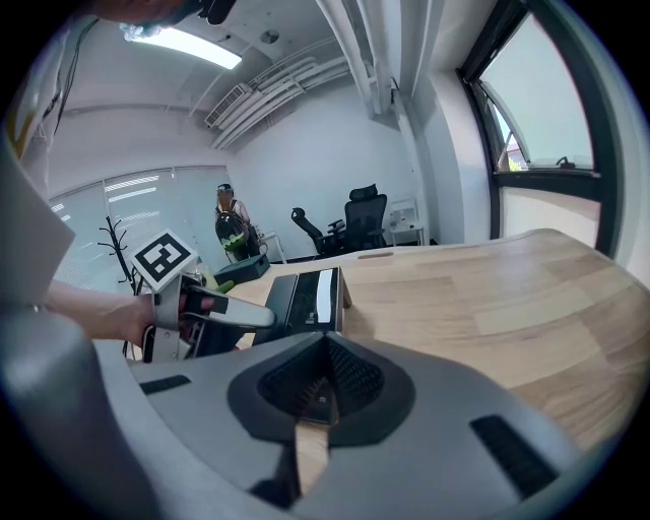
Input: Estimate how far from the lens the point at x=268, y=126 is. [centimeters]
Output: 212.2 centimeters.
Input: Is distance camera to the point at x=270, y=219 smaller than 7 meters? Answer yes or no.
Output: Yes.
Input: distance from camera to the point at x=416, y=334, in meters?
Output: 0.180 meters.
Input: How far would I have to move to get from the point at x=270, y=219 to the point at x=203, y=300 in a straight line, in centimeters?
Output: 292.2 centimeters.
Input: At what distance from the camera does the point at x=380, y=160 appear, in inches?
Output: 72.2 inches.
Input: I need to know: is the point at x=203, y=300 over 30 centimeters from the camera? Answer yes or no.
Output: No.
